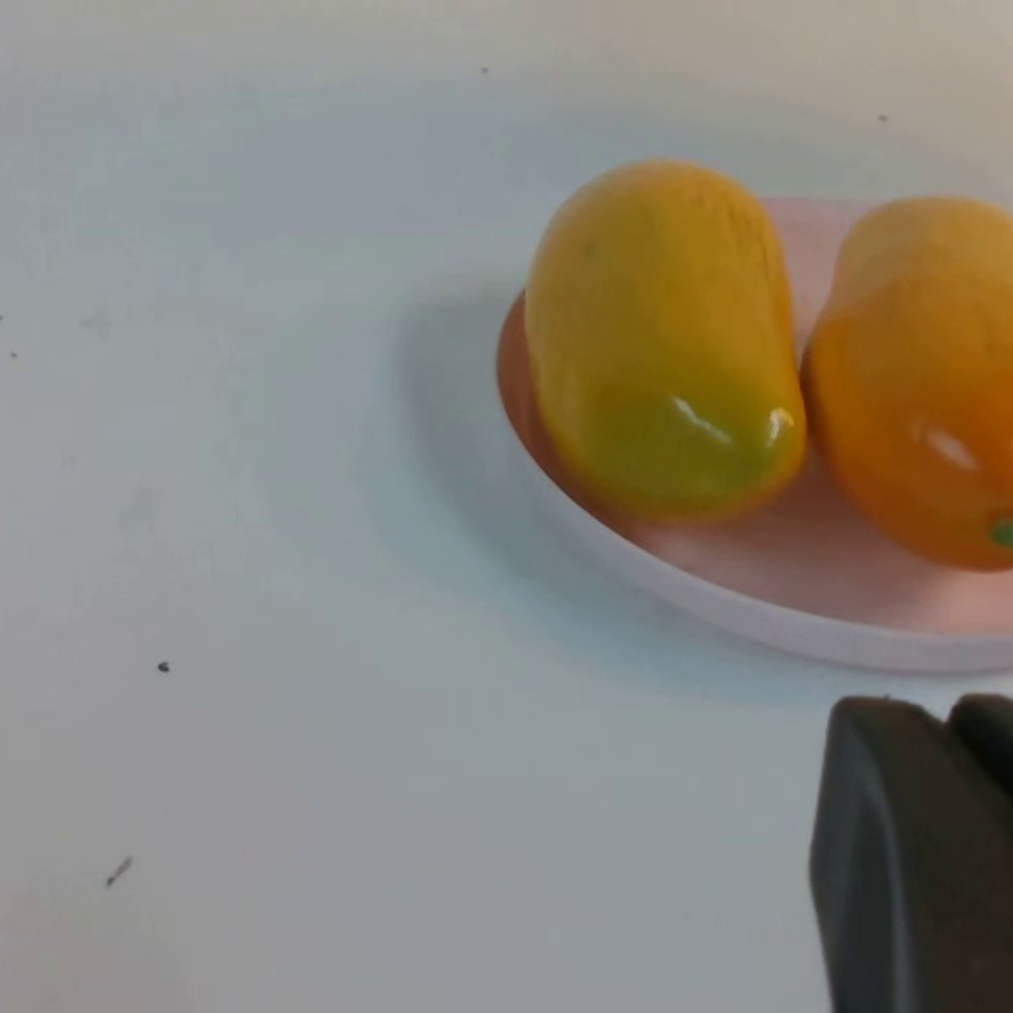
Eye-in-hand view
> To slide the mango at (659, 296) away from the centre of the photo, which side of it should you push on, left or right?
left
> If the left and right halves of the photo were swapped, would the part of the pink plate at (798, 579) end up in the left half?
yes
